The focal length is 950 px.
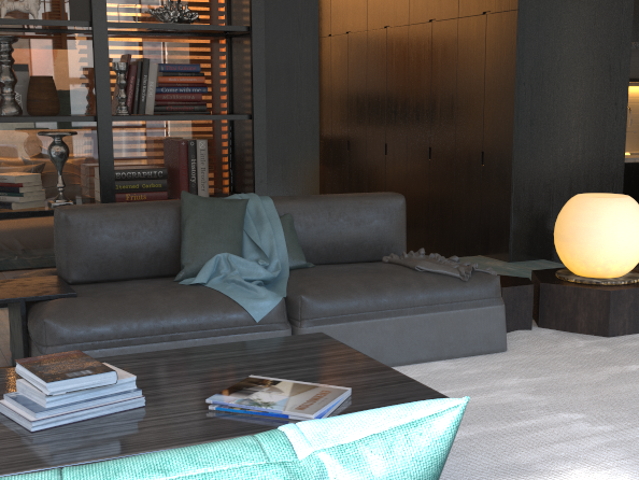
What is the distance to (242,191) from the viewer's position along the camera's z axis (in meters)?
6.24

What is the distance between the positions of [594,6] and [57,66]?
12.0ft

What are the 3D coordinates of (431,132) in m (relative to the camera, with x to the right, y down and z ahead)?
(0.89, -0.84, 7.57)

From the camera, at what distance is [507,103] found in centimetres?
665

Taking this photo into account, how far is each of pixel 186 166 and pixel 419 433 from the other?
5.05 m

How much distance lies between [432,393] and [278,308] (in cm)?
126

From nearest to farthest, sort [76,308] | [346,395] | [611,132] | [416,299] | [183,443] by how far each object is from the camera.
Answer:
[183,443] → [346,395] → [76,308] → [416,299] → [611,132]

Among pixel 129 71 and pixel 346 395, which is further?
pixel 129 71

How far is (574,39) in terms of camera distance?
671cm

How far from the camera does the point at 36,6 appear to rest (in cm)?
552

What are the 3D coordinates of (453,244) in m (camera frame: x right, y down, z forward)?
(1.04, 0.04, 7.38)

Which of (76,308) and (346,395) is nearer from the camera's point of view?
(346,395)

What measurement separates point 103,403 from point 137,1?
13.2 feet

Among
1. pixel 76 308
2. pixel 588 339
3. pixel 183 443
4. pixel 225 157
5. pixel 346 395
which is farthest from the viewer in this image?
pixel 225 157

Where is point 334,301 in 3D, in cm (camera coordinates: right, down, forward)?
(6, 25, 391)

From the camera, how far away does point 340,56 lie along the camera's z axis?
8964 millimetres

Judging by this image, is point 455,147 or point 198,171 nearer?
point 198,171

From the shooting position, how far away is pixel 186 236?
407 cm

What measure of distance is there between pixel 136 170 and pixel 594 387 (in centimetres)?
314

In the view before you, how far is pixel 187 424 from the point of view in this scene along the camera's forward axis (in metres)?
2.42

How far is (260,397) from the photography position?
101 inches

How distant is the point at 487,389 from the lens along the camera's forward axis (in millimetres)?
3738

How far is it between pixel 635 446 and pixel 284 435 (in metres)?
2.44
